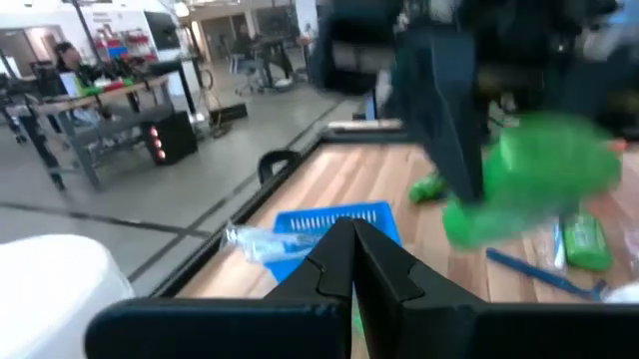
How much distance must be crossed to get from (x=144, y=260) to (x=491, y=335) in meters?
2.294

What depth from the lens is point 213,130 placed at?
432.2 centimetres

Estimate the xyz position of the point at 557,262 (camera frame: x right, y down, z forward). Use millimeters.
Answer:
(271, 92, 367)

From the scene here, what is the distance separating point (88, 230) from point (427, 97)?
116.03 inches

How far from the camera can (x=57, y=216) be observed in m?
2.729

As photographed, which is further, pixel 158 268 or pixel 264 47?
pixel 264 47

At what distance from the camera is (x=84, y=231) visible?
2429 millimetres

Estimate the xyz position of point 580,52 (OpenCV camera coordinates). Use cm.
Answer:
(12.7, -6.4, 15.7)

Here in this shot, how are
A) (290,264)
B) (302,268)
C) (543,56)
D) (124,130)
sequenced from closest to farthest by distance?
(302,268), (543,56), (290,264), (124,130)

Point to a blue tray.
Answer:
(334, 218)

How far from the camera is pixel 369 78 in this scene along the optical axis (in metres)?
0.185

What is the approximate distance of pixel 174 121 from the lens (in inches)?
135.51

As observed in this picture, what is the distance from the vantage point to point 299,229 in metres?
0.452

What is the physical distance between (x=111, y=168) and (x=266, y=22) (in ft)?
9.579

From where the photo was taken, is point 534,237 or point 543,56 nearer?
point 543,56

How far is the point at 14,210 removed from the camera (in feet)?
9.788

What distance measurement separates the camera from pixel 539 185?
11.4 cm

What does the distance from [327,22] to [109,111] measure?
4.052 meters
